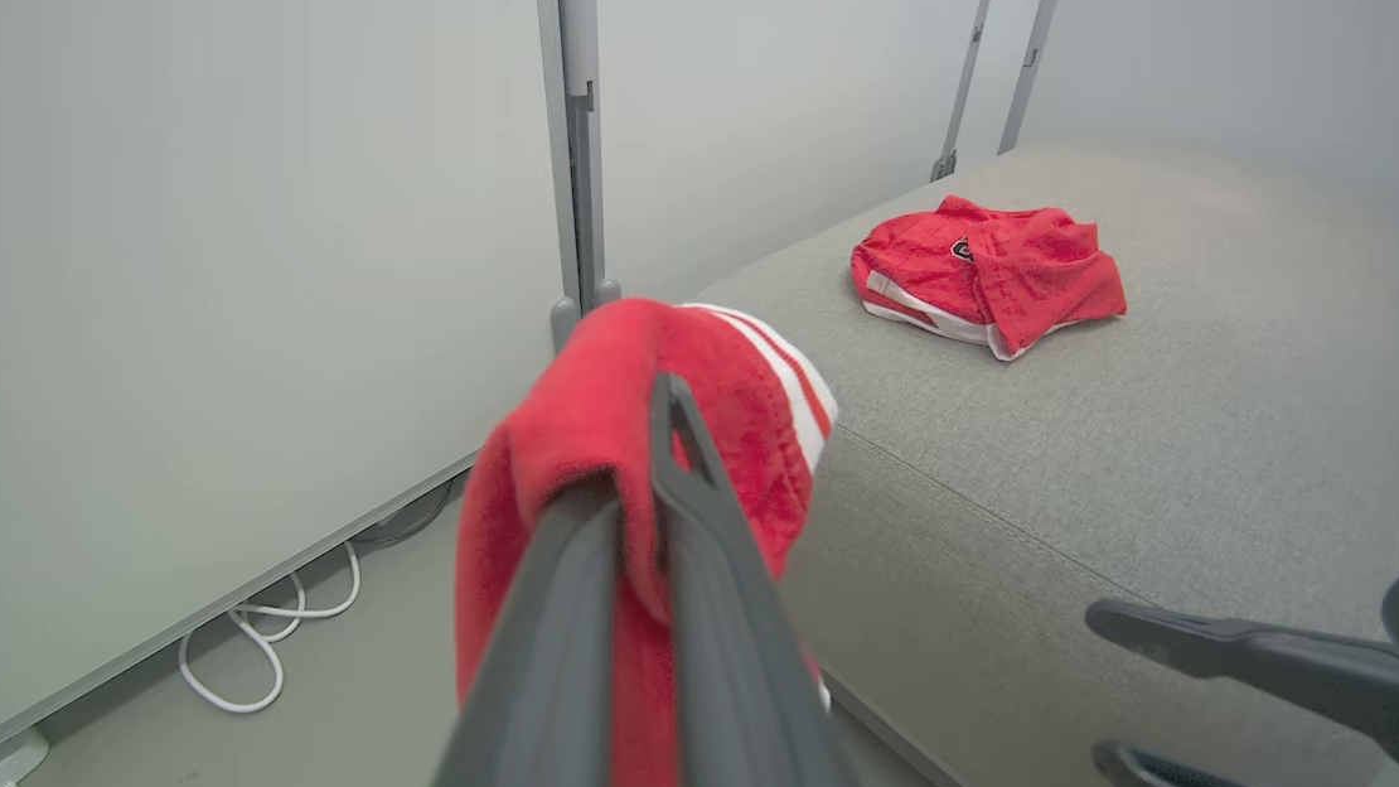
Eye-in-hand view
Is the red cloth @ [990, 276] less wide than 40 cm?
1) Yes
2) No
1
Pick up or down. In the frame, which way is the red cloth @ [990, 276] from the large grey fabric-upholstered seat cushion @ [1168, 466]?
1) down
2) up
2
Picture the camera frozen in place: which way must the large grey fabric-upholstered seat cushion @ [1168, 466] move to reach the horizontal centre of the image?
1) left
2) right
1
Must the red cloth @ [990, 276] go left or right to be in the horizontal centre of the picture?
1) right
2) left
2
